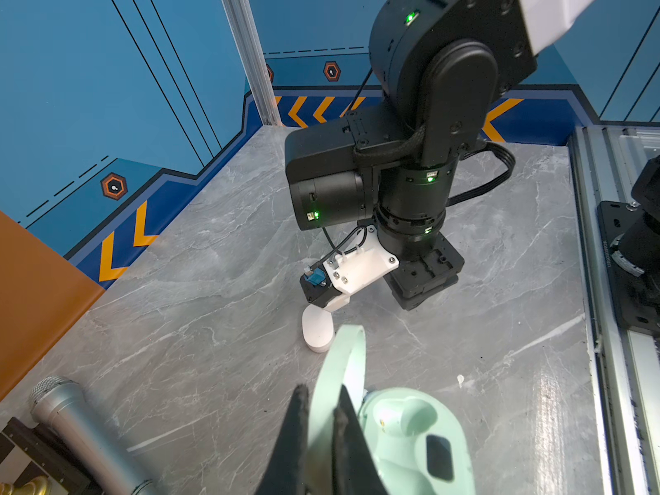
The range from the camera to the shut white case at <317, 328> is 35.8 centimeters.
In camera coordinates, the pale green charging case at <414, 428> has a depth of 10.9 centimeters.
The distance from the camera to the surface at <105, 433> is 32.3 centimeters.
